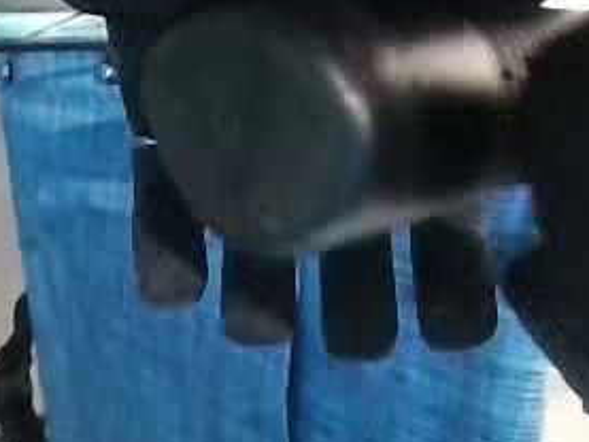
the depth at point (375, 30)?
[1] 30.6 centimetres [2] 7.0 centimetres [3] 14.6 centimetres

[2] 7.0 centimetres

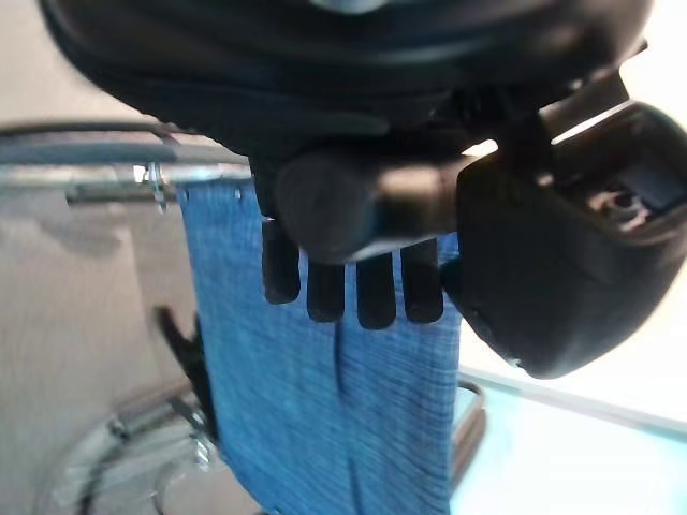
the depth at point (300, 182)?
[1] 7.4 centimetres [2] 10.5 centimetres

[1] 7.4 centimetres

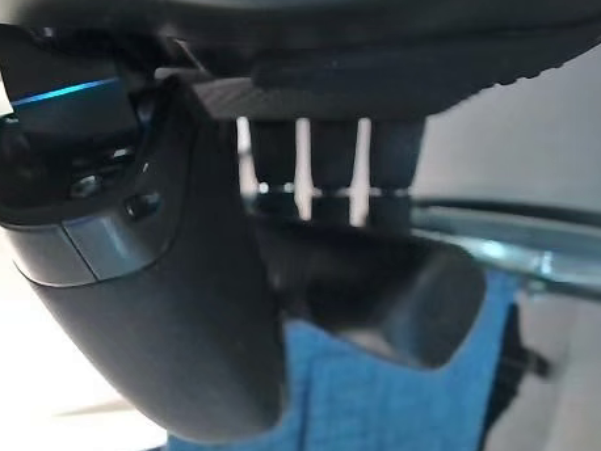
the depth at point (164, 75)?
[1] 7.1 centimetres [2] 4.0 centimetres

[1] 7.1 centimetres

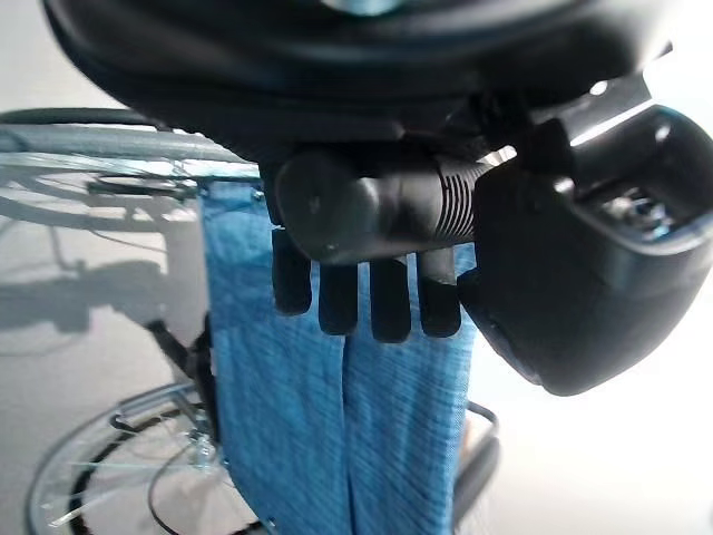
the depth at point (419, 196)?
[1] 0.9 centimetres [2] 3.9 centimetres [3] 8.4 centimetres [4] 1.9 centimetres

[3] 8.4 centimetres

